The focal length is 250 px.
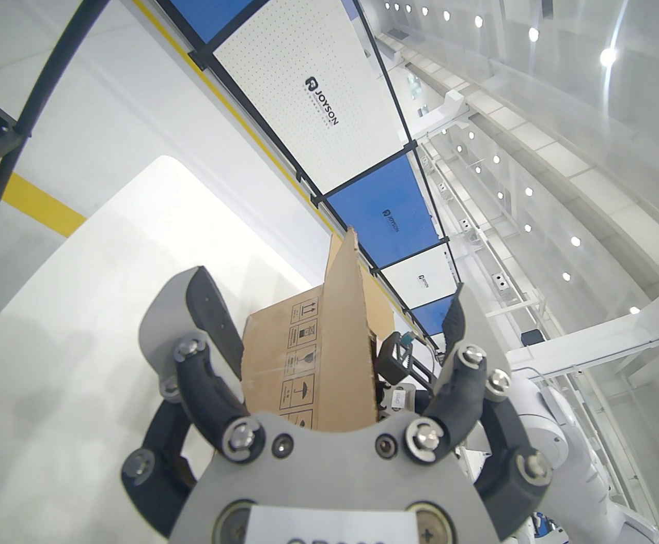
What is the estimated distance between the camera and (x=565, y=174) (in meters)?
4.599

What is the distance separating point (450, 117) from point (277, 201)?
6.358m

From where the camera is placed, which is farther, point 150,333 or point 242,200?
point 242,200

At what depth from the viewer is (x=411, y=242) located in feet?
10.509

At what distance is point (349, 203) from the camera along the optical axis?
108.30 inches

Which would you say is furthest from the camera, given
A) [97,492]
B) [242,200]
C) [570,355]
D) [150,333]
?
[570,355]

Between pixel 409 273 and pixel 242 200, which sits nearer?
pixel 242 200

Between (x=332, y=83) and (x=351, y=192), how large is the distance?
1015 mm

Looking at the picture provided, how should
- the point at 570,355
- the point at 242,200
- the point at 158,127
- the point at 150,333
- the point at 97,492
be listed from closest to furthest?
the point at 150,333
the point at 97,492
the point at 158,127
the point at 242,200
the point at 570,355

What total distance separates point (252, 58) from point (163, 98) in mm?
807

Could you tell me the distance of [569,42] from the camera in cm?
341.0

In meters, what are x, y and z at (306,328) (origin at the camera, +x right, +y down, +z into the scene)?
(-0.029, 0.071, 0.310)

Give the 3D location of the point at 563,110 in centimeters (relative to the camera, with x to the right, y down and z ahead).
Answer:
(459.7, -318.2, 431.0)

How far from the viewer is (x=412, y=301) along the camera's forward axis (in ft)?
13.823

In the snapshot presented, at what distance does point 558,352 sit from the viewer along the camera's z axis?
177.40 inches

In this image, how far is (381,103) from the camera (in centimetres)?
198.1

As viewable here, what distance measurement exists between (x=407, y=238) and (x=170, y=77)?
2.718 metres

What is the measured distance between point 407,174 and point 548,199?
16.501ft

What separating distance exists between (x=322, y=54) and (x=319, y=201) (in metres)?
1.264

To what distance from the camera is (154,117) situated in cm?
121.9

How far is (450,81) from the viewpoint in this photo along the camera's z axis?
245.55 inches

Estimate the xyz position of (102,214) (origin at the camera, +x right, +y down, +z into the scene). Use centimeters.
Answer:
(-27.8, -7.0, 29.3)

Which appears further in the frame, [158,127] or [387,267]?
[387,267]
